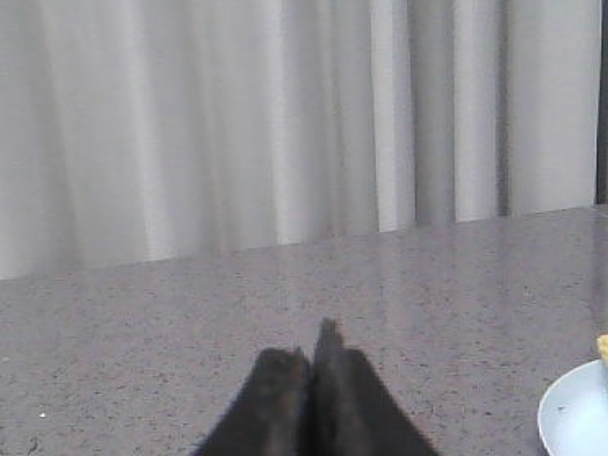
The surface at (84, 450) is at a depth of 49.0 centimeters.
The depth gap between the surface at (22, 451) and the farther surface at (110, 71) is 25.8 centimeters.
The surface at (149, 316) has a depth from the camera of 67.4 centimeters.
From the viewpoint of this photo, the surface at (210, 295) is 70.7 centimeters away.
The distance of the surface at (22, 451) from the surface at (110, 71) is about 38.2 centimeters.
